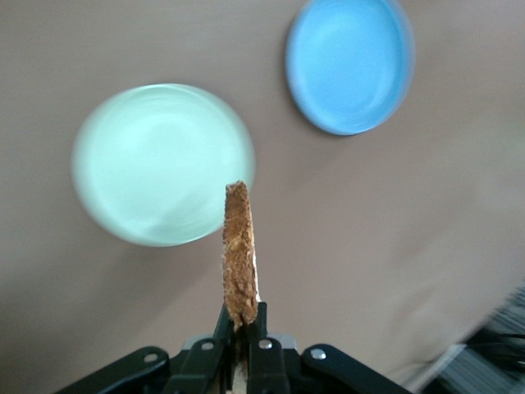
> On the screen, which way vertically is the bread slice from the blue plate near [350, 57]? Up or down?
down
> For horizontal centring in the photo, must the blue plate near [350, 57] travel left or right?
left
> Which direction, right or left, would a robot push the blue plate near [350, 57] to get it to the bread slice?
left
